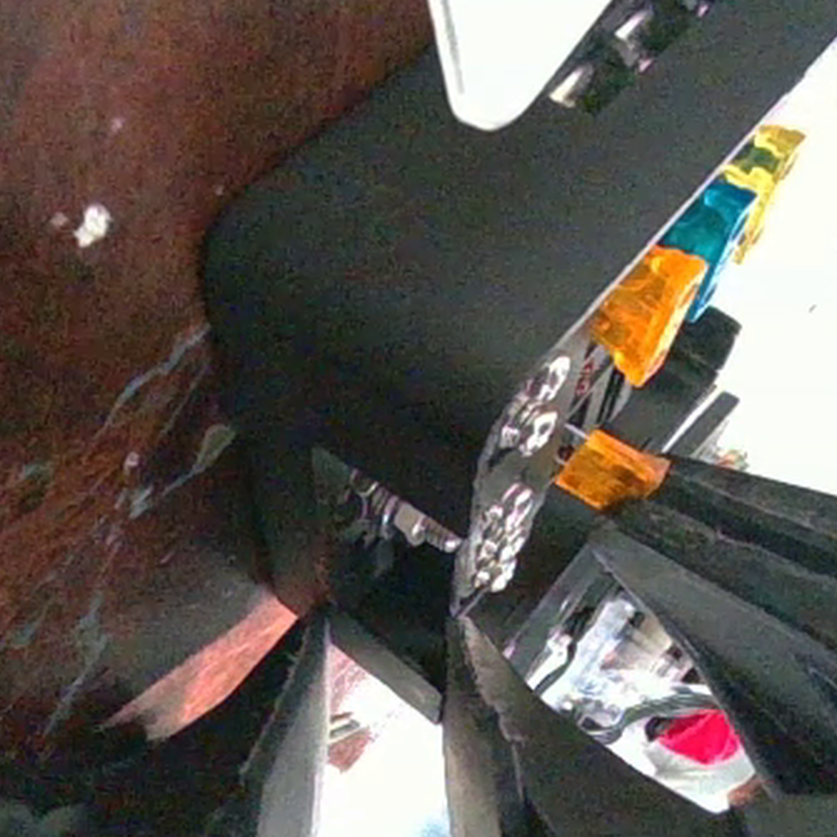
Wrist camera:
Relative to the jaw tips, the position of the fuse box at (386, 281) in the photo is higher.
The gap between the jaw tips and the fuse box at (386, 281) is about 3.1 inches.
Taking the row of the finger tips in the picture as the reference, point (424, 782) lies below it.
